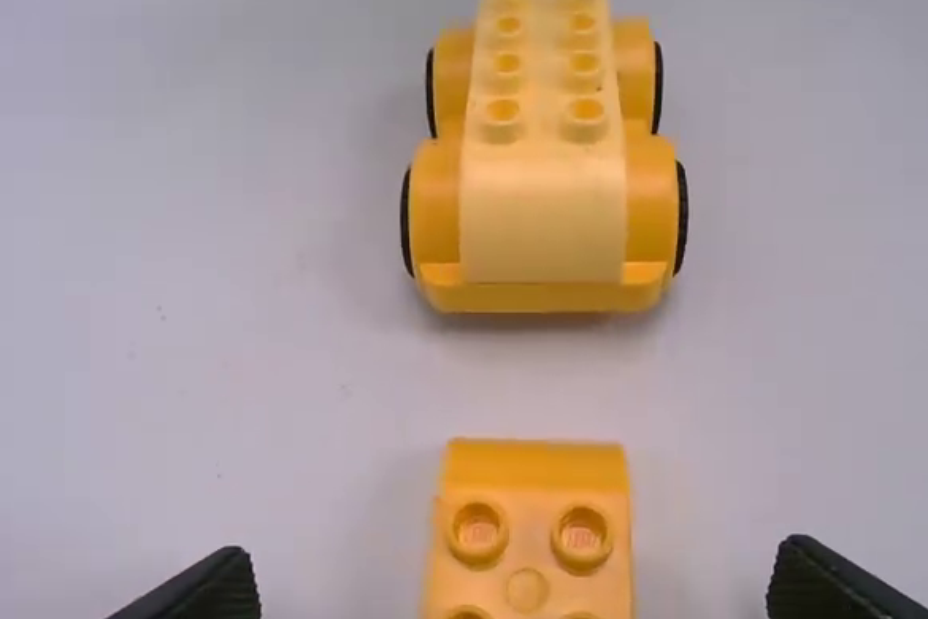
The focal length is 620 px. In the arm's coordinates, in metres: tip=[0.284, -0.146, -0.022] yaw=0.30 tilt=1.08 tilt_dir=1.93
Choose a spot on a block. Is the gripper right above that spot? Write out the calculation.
Block: pixel (525, 616)
Going straight down, the gripper lands at: (513, 576)
Offset right in the image: about 0.002 m
Offset up in the image: about -0.006 m
Image right, in the arm's axes = (cos(yaw), sin(yaw)) = (cos(0.30), sin(0.30)) = (0.955, 0.296)
Image up, in the arm's axes = (-sin(yaw), cos(yaw)) = (-0.296, 0.955)
Move = offset right * image right + offset up * image up = 0.002 * (0.955, 0.296) + (-0.006) * (-0.296, 0.955) = (0.004, -0.005) m
New position = tip + move = (0.284, -0.146) + (0.004, -0.005) = (0.288, -0.151) m
Distance to move = sqrt(0.004^2 + (-0.005)^2) = 0.006 m
Lined up (within 0.02 m)? 0.006 < 0.02, so yes
